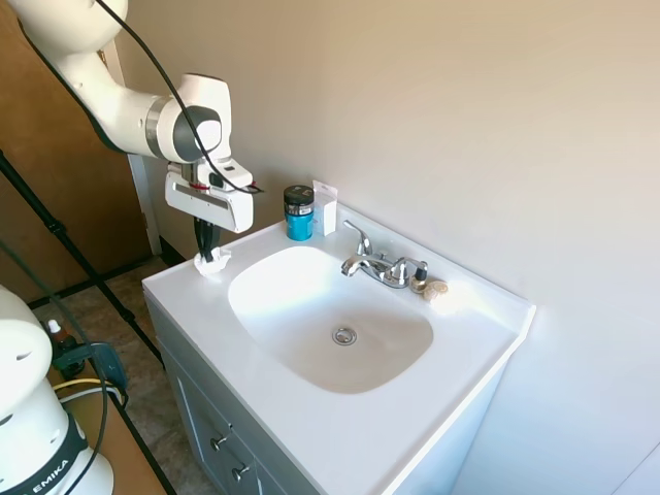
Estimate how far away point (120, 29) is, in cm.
43.4
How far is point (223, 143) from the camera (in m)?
0.698
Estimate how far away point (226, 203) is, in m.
0.716
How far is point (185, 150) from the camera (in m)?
0.593
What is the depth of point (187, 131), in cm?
58.2
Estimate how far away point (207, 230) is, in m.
0.774
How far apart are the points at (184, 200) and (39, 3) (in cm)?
42.7
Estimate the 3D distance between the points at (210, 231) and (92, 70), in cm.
32.4
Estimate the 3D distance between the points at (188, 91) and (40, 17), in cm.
24.2
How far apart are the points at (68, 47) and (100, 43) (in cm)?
3.2
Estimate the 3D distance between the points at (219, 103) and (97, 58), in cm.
17.7
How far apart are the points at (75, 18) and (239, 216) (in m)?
0.371
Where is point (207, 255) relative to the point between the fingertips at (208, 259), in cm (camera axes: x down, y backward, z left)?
-0.9, 2.0, -0.4
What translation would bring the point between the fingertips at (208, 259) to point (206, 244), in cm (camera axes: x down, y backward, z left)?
-2.9, 2.9, -0.5
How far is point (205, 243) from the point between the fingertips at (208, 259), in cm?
4.3
